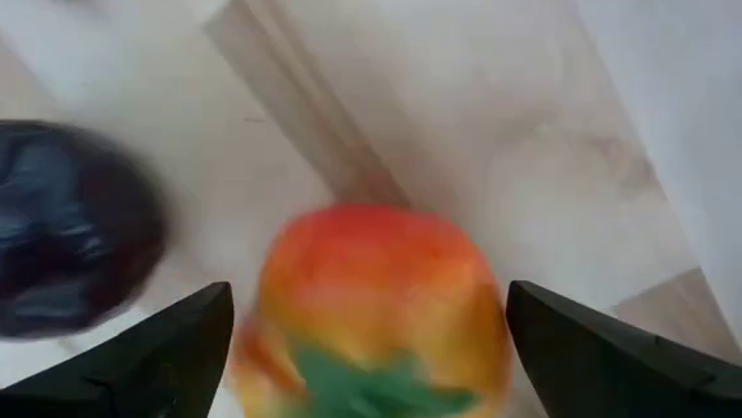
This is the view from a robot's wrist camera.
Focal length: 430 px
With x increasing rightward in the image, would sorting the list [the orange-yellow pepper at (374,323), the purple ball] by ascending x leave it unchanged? no
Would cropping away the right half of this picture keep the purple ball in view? yes
